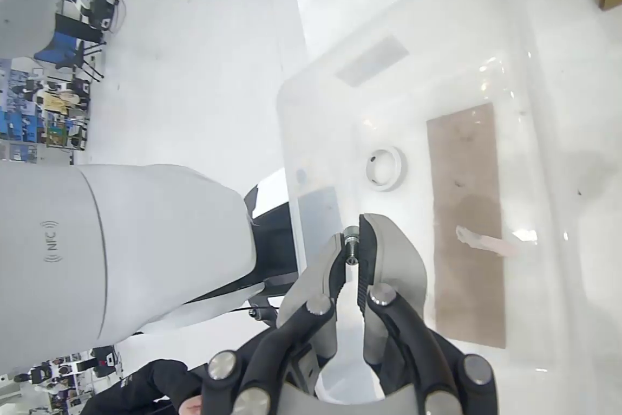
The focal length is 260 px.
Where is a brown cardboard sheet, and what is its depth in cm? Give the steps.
Pixel: (469, 277)
Edge pixels: (461, 111), (472, 342)
Size in the image = √((472 − 461)² + (342 − 111)²) = 231 px
Real size ≈ 21.6 cm
Distance from the camera = focal length × real size ÷ size in the image = 260 × 21.6 ÷ 231 = 24.3 cm
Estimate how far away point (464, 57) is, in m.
0.231
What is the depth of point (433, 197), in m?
0.257
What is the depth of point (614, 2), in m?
0.163
